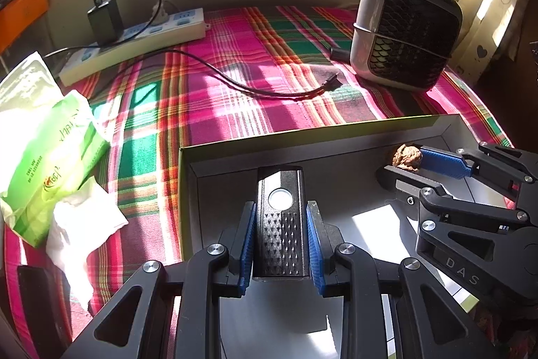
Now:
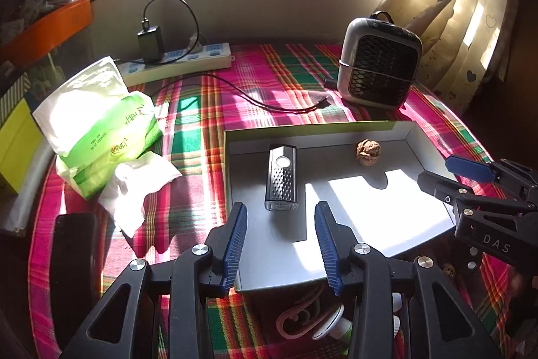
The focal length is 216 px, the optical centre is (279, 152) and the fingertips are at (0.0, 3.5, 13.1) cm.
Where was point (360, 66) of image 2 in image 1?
[385, 33]
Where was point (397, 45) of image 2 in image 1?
[434, 8]
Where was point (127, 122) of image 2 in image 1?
[63, 138]
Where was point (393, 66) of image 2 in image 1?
[427, 36]
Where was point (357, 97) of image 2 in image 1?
[379, 74]
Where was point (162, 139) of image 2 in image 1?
[109, 153]
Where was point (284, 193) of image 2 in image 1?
[285, 262]
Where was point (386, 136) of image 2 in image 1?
[421, 133]
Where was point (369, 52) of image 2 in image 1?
[399, 14]
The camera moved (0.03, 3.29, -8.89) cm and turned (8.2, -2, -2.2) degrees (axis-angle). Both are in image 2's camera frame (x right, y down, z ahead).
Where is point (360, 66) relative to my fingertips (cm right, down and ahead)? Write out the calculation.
In image 1: (385, 33)
Lens distortion: too large to triangulate
Estimated depth ≈ 26.4 cm
Right of the camera ≈ 11.0 cm
Down from the camera ≈ -11.7 cm
Offset = (right, down, depth) - fingertips = (11.0, -11.7, 26.4) - (0.0, 3.5, 13.1) = (11.0, -15.2, 13.3) cm
Would the fingertips close on that exact spot? no
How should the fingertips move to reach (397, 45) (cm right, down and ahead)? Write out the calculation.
In image 1: (434, 8)
Lens distortion: too large to triangulate
Estimated depth ≈ 23.1 cm
Right of the camera ≈ 15.7 cm
Down from the camera ≈ -14.3 cm
Offset = (right, down, depth) - fingertips = (15.7, -14.3, 23.1) - (0.0, 3.5, 13.1) = (15.7, -17.8, 10.0) cm
Would the fingertips close on that exact spot? no
